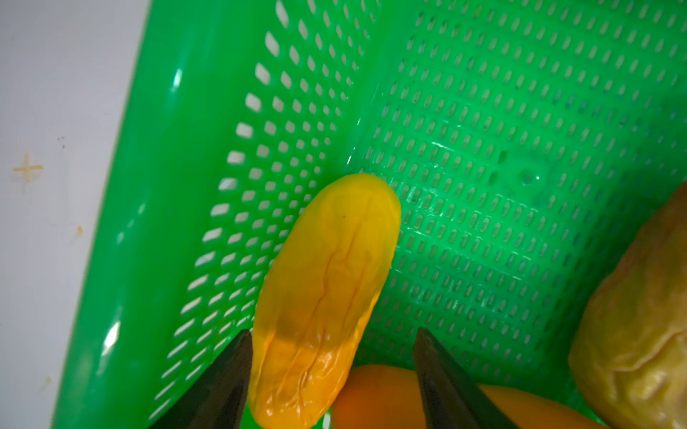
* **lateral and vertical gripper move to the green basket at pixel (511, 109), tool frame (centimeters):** right 9.5, up 7.4
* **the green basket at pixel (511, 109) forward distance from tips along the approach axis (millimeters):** 76
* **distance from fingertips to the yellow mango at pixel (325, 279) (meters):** 0.024
